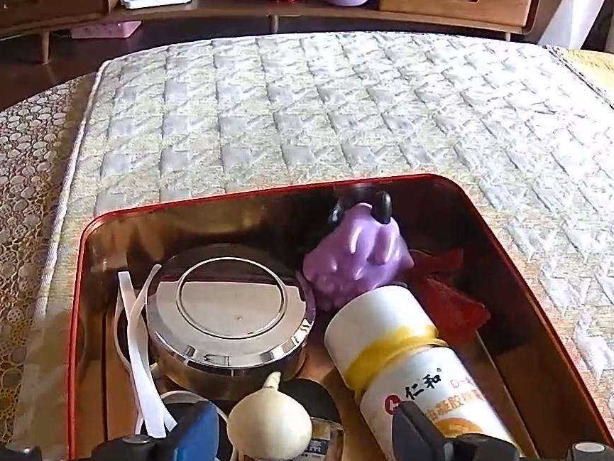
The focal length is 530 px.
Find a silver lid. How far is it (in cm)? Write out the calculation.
Position in the image: (226, 307)
Edge pixels: (150, 292), (311, 325)
Apparent size = sqrt((311 - 150)^2 + (325 - 292)^2) = 164 px
True size ≈ 7.2 cm
Distance = focal length * true size / apparent size = 530 * 7.2 / 164 = 23.3 cm
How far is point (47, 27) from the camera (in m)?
1.423
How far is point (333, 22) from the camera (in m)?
1.592
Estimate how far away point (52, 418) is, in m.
0.228
